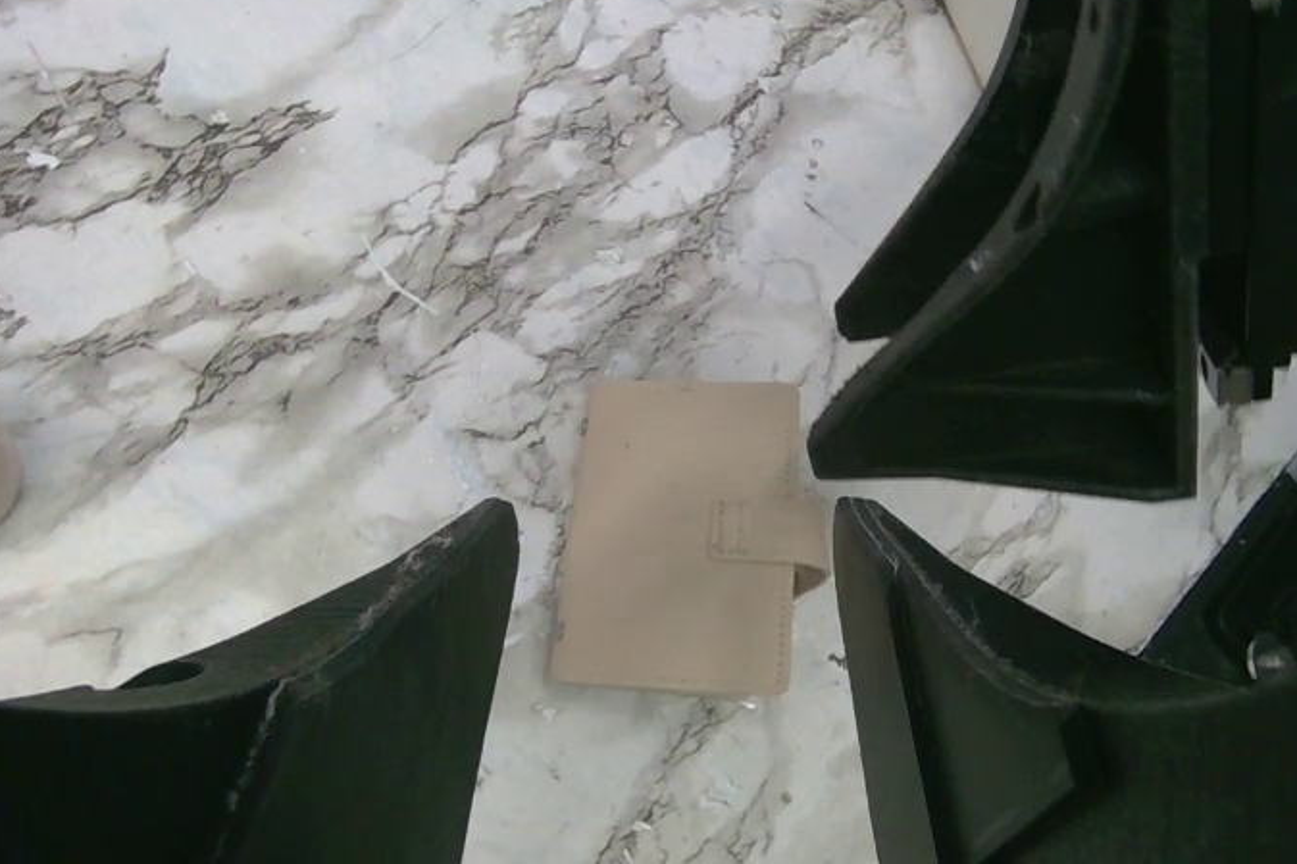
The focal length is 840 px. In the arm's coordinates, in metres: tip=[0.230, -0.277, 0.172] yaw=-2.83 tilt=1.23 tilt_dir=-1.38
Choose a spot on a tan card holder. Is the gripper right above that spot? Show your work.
Tan card holder: pixel (676, 543)
Where the gripper would land: (553, 607)
Offset right in the picture ≈ 0.037 m
Offset up in the picture ≈ 0.020 m
Picture right, in the arm's axes = (cos(yaw), sin(yaw)) = (cos(-2.83), sin(-2.83)) = (-0.952, -0.307)
Picture up, in the arm's axes = (-sin(yaw), cos(yaw)) = (0.307, -0.952)
Move = offset right × picture right + offset up × picture up = 0.037 × (-0.952, -0.307) + 0.020 × (0.307, -0.952) = (-0.029, -0.030) m
Goal = tip + move = (0.230, -0.277) + (-0.029, -0.030) = (0.201, -0.307) m
Length of the move = √((-0.029)² + (-0.030)²) = 0.042 m
Lined up (within 0.02 m)? 0.042 ≥ 0.02, so no
